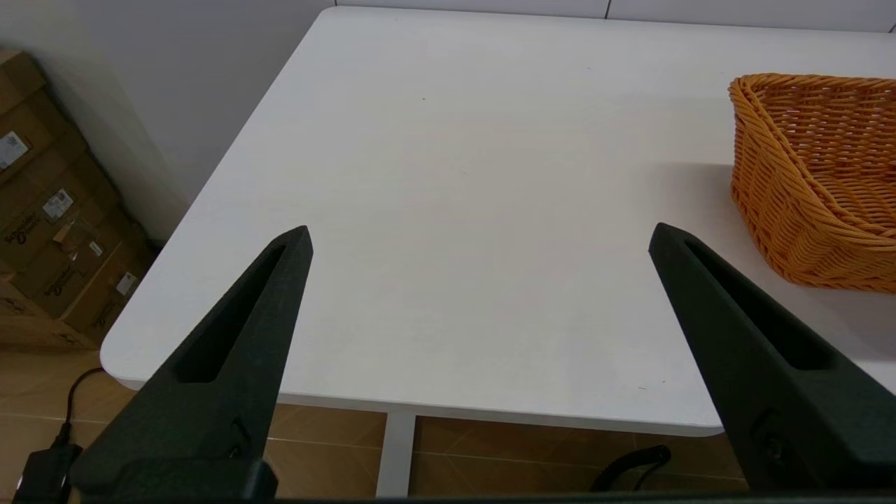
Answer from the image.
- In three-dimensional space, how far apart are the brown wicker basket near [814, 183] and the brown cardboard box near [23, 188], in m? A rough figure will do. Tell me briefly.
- I'd say 1.24 meters.
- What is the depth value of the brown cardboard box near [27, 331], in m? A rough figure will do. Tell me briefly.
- Close to 1.09 meters.
